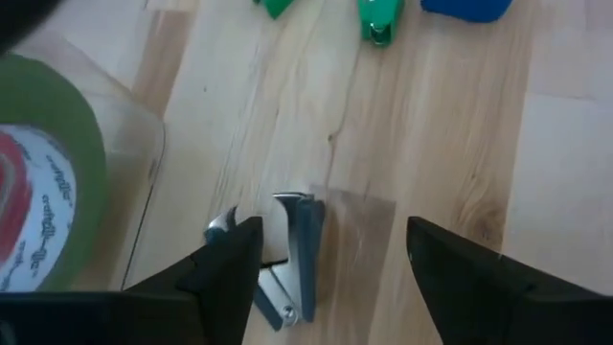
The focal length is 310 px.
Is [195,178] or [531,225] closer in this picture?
[531,225]

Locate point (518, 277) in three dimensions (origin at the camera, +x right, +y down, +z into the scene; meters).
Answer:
(0.044, 0.021, 0.064)

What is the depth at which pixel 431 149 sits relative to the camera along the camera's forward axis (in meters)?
0.140

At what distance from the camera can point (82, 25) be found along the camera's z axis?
0.202 m

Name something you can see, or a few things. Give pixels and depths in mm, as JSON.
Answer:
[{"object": "silver staple remover", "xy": [294, 259], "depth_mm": 124}]

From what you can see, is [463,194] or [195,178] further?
[195,178]

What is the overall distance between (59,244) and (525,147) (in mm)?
200

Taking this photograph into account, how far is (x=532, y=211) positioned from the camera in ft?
0.416

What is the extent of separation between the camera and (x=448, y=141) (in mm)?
139

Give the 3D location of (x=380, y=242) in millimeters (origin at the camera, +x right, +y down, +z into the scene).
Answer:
(32, 30, 137)

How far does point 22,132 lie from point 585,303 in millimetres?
152

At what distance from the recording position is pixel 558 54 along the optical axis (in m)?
0.136

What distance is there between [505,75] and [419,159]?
0.179 ft

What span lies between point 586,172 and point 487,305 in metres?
0.100

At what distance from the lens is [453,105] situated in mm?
142

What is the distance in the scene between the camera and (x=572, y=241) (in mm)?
122

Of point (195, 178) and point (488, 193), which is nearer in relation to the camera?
point (488, 193)

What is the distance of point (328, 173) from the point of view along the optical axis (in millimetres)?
148
